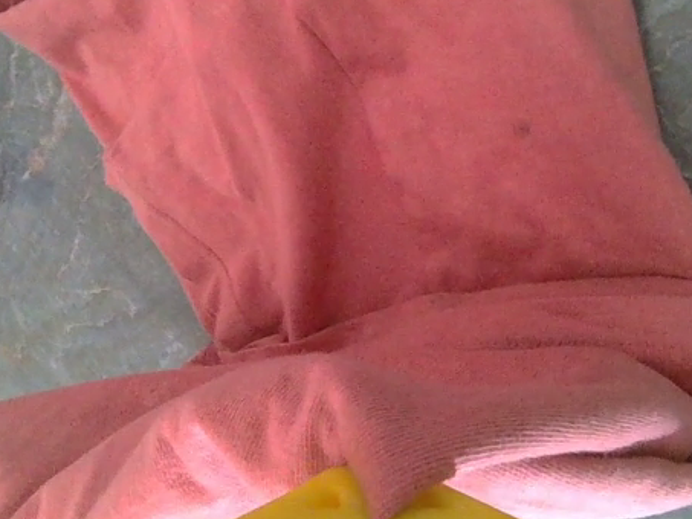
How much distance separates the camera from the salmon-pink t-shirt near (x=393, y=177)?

209 millimeters or so.

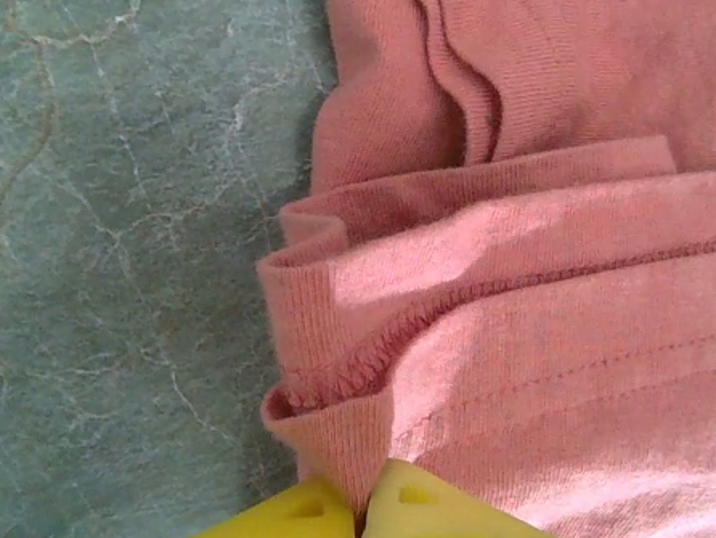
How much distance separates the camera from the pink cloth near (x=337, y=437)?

87 millimeters or so.

